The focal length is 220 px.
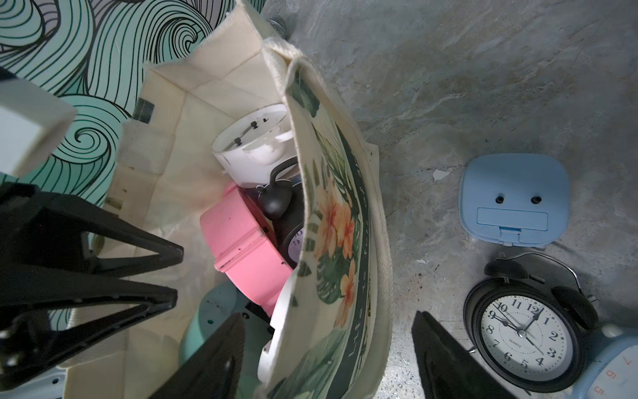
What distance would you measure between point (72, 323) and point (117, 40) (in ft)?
1.765

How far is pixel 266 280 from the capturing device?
0.195 m

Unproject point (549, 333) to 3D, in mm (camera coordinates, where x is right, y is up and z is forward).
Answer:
(217, -124, 216)

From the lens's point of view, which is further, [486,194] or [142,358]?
[486,194]

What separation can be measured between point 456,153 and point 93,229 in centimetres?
36.9

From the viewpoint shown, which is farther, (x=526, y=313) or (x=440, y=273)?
(x=440, y=273)

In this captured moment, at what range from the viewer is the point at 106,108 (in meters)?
0.471

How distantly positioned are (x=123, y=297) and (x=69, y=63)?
0.526m

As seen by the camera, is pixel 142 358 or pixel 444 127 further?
pixel 444 127

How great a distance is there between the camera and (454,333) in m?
0.265

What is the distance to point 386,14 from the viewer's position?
0.403 metres

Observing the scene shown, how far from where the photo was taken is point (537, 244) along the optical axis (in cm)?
24.0

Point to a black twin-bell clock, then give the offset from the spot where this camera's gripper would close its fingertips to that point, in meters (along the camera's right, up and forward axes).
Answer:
[522,333], offset (0.195, -0.075, 0.125)

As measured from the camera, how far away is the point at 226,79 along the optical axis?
212mm

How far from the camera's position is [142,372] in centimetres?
16.9

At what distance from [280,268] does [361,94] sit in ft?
1.026

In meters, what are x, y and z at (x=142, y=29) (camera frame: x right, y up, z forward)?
(-0.380, 0.325, 0.463)

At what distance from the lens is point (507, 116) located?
28.5 centimetres
